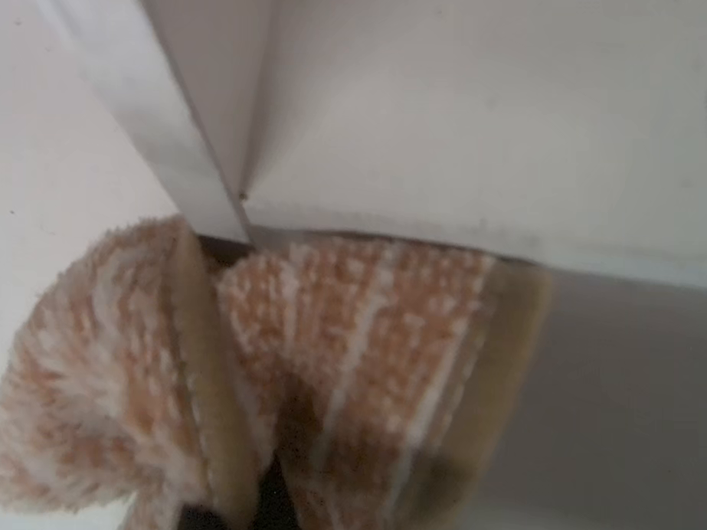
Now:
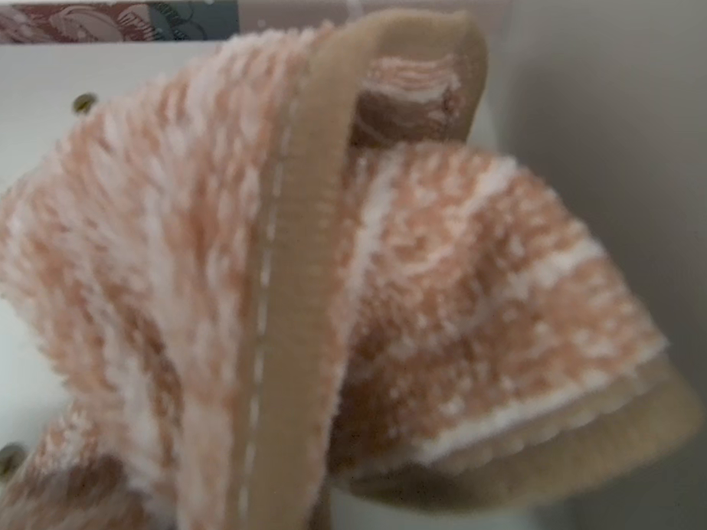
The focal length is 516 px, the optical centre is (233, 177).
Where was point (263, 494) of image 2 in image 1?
moved
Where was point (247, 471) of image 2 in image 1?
moved
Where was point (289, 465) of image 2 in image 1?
moved
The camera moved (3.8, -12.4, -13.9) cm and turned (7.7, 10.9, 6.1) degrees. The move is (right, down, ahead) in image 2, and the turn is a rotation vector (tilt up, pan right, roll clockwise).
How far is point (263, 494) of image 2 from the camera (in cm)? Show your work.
In image 1: it moved, so can't triangulate
Depth ≈ 6.2 cm
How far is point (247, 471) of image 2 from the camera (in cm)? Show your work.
In image 1: it moved, so can't triangulate
Depth ≈ 6.2 cm
